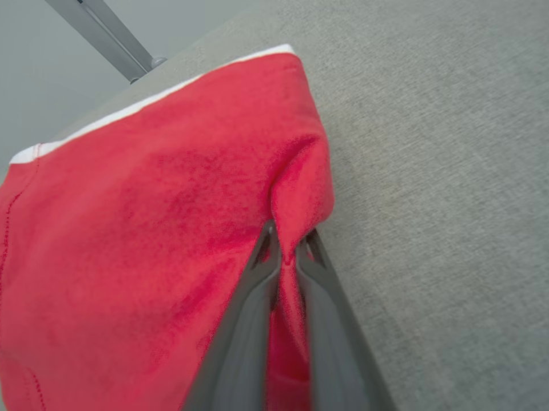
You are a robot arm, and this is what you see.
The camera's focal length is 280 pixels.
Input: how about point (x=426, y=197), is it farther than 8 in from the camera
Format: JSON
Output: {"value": false}
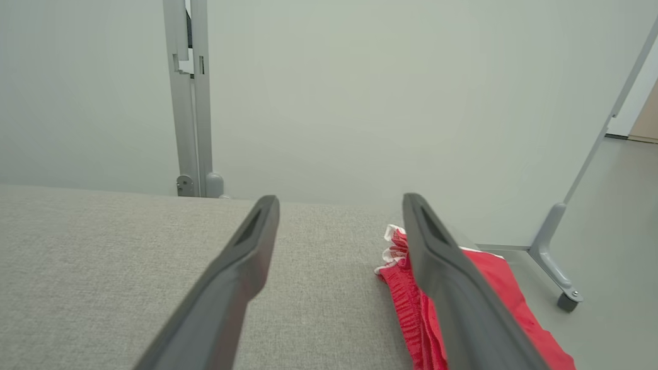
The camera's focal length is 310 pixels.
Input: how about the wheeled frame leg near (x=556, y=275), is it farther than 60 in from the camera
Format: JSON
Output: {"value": false}
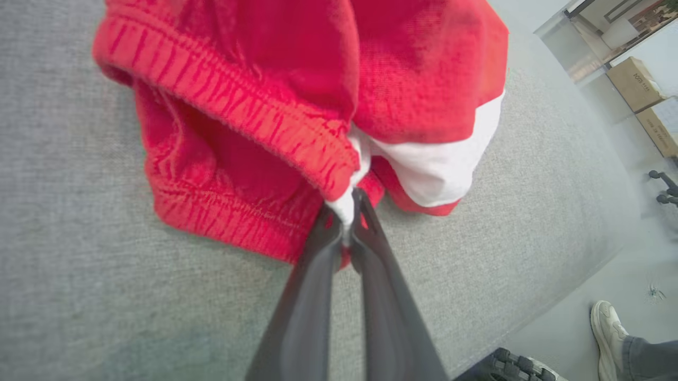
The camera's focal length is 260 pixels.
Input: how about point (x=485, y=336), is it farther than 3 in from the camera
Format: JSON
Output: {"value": true}
